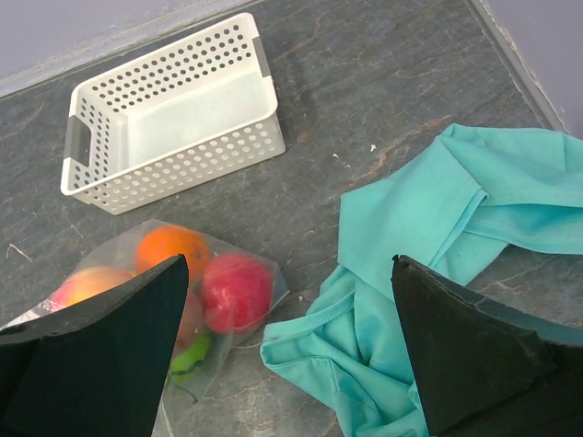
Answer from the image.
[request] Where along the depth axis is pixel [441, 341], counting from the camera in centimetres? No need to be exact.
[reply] 10cm
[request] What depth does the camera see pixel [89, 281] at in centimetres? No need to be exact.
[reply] 32cm
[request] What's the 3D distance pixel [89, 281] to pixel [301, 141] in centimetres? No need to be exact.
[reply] 30cm
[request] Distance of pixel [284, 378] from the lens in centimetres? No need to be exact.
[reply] 36cm
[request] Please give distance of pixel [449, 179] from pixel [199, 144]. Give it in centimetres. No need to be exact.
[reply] 27cm
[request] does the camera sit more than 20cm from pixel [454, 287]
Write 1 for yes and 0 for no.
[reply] 0
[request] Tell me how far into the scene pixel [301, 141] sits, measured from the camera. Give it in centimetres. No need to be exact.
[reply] 48cm
